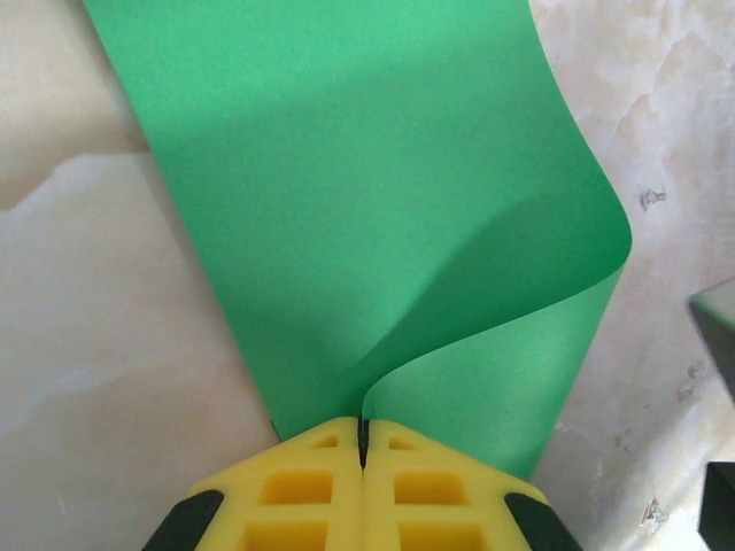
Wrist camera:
**Question:** Guess how far the point at (534, 98) is from the lens. Reply in plain English.
**Answer:** The z-distance from the camera to the point at (534, 98) is 11.0 cm.

**Question:** Which is nearer to us in this shot, the point at (163, 102) or the point at (655, 222)? Reply in plain English.
**Answer:** In the depth comparison of the point at (163, 102) and the point at (655, 222), the closer one is the point at (163, 102).

**Question:** farther from camera: the point at (151, 507) or the point at (433, 212)? Reply in plain English.
**Answer:** Out of the point at (151, 507) and the point at (433, 212), the one further from the camera is the point at (433, 212).

**Question:** Between the point at (277, 472) and the point at (602, 475), which is at greater depth? Reply in plain English.
**Answer:** Between the point at (277, 472) and the point at (602, 475), the greater distance from the camera belongs to the point at (602, 475).

**Question:** So how far is the point at (433, 212) from the point at (655, 222)? Reply in plain English.
**Answer:** As the crow flies, the point at (433, 212) to the point at (655, 222) is 9.1 cm.

**Question:** How long would a straight line from the point at (151, 507) to the point at (534, 98) be? Reply in plain English.
**Answer:** Measured point to point, the point at (151, 507) and the point at (534, 98) are 12.0 cm apart.

